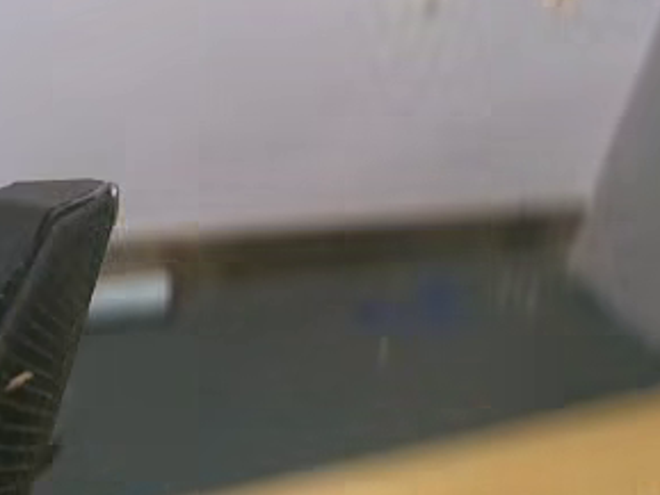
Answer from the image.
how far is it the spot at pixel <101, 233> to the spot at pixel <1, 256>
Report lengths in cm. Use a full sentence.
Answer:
The real-world distance between the spot at pixel <101, 233> and the spot at pixel <1, 256> is approximately 1.9 centimetres.
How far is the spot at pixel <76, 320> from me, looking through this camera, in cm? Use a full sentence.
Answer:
In camera coordinates, the spot at pixel <76, 320> has a depth of 8.8 centimetres.
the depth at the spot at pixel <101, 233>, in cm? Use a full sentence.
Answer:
The depth of the spot at pixel <101, 233> is 9.3 centimetres.
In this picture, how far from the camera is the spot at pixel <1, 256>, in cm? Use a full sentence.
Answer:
The z-distance from the camera to the spot at pixel <1, 256> is 7.4 centimetres.
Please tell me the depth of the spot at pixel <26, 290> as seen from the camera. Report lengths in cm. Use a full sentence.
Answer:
The spot at pixel <26, 290> has a depth from the camera of 7.2 centimetres.
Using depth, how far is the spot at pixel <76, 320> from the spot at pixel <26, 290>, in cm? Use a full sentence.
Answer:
The vector from the spot at pixel <76, 320> to the spot at pixel <26, 290> has a length of 1.6 centimetres.
